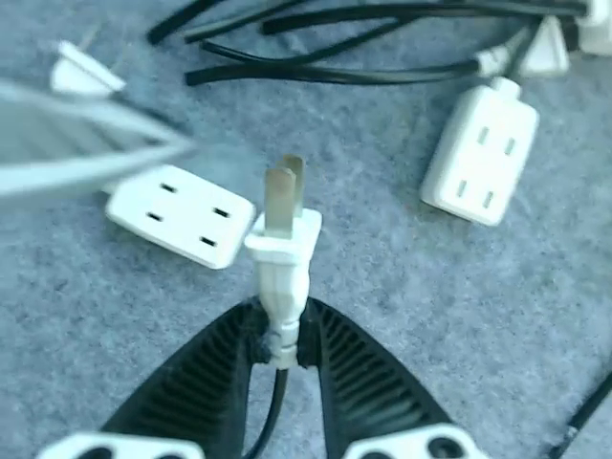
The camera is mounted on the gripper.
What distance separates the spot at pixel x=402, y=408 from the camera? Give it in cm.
That's 8.6 cm.
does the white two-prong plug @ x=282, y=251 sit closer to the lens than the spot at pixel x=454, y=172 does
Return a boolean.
True
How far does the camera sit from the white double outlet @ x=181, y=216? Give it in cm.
Estimated at 16.1 cm.
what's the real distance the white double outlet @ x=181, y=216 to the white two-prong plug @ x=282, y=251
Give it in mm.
My estimate is 76 mm.
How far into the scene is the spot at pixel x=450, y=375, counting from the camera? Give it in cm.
It's about 18.8 cm away.
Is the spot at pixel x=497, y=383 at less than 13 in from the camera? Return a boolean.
True
